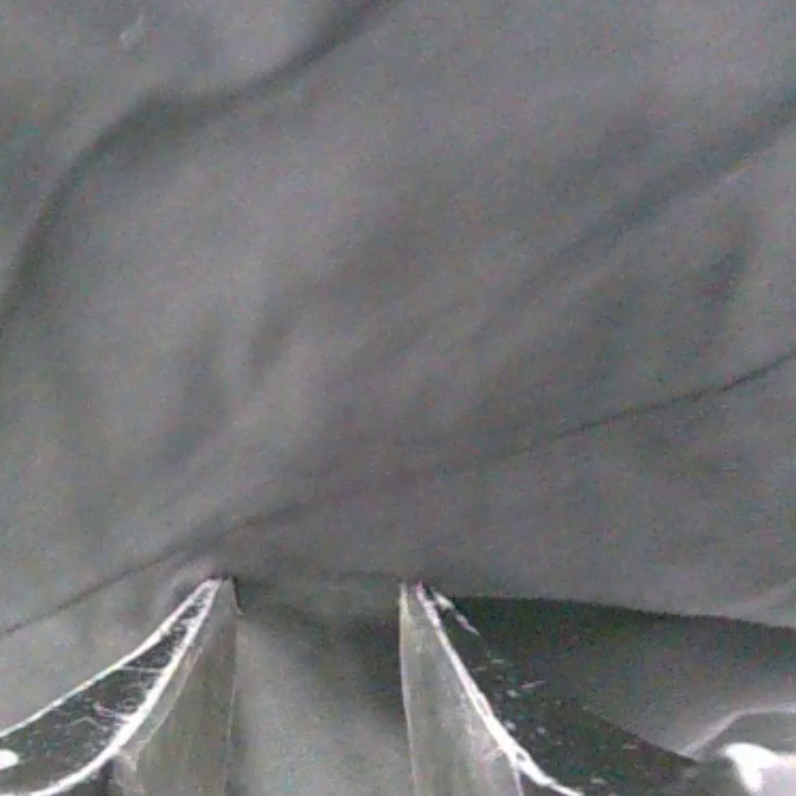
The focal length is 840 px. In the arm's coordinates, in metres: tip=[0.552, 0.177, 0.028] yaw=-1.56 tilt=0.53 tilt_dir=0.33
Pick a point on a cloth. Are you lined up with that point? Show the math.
Cloth: pixel (77, 297)
Going straight down, the gripper lands at: (316, 603)
Gap right in the picture: about -0.036 m
Gap up in the picture: about 0.053 m
Picture right, in the arm's axes = (cos(yaw), sin(yaw)) = (cos(-1.56), sin(-1.56)) = (0.011, -1.000)
Picture up, in the arm's axes = (-sin(yaw), cos(yaw)) = (1.000, 0.011)
Move = gap right * picture right + gap up * picture up = -0.036 * (0.011, -1.000) + 0.053 * (1.000, 0.011) = (0.053, 0.037) m
Goal = tip + move = (0.552, 0.177) + (0.053, 0.037) = (0.605, 0.214) m
Distance to move = sqrt(0.053^2 + 0.037^2) = 0.065 m
Lined up (within 0.02 m)? 0.065 >= 0.02, so no
